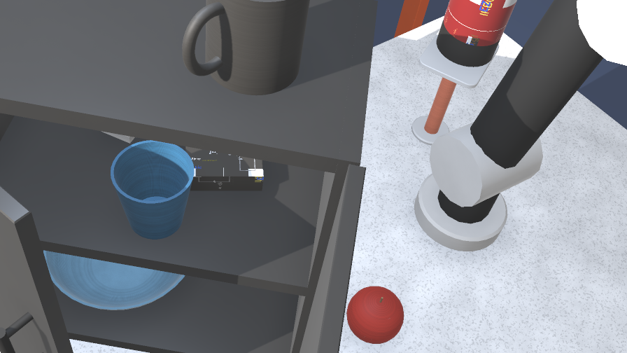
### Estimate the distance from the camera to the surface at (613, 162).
Roughly 120.8 cm.

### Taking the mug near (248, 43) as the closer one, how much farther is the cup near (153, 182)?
Roughly 19.4 cm.

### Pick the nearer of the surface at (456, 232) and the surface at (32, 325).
The surface at (32, 325).

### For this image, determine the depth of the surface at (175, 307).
Roughly 91.2 cm.

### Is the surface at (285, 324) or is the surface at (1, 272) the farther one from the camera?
The surface at (285, 324).

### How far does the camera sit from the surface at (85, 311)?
Roughly 89.2 cm.

